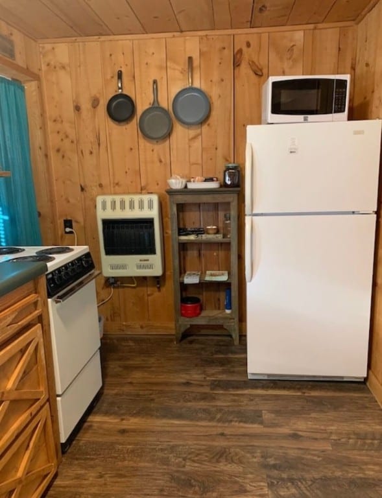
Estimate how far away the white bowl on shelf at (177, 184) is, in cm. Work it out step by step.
Opposite edges: (167, 183), (186, 183)
Actual size ≈ 13.9 cm
Apparent size = 186 - 167 = 19 px
Focal length ≈ 390 px
Distance from the camera = focal length · actual size / apparent size = 390 · 13.9 / 19 = 285.3 cm
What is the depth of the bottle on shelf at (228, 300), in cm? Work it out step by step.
Opposite edges: (228, 287), (228, 313)
Actual size ≈ 20.5 cm
Apparent size = 313 - 287 = 26 px
Distance from the camera = focal length · actual size / apparent size = 390 · 20.5 / 26 = 307.5 cm
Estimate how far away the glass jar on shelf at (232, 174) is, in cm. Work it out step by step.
Opposite edges: (231, 163), (231, 187)
Actual size ≈ 18.1 cm
Apparent size = 187 - 163 = 24 px
Distance from the camera = focal length · actual size / apparent size = 390 · 18.1 / 24 = 294.1 cm
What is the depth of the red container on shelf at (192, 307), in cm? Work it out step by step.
Opposite edges: (191, 296), (191, 318)
Actual size ≈ 17.6 cm
Apparent size = 318 - 296 = 22 px
Distance from the camera = focal length · actual size / apparent size = 390 · 17.6 / 22 = 312.0 cm
